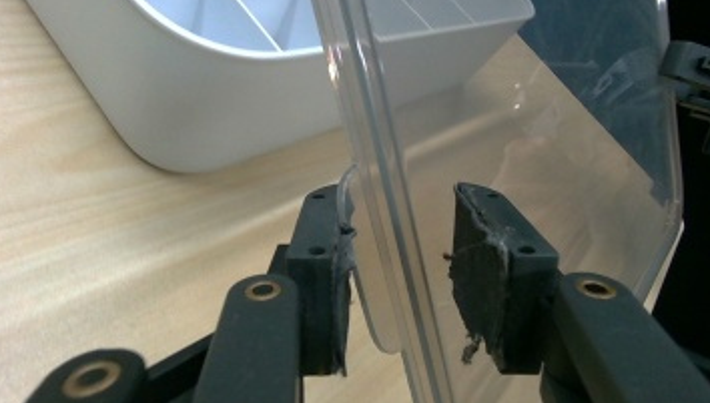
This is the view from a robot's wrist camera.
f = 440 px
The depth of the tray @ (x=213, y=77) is 0.144 m.
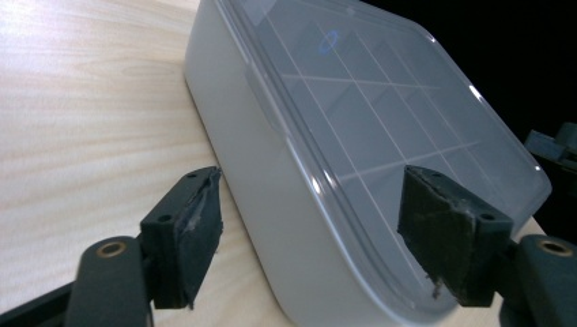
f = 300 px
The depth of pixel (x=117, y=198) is 0.157 m.
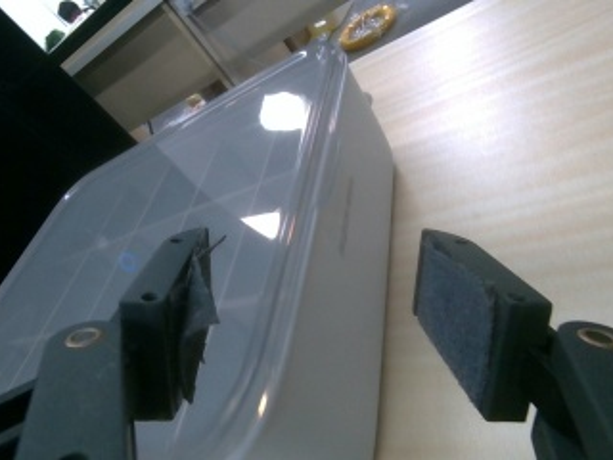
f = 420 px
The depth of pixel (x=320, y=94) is 0.211 m.
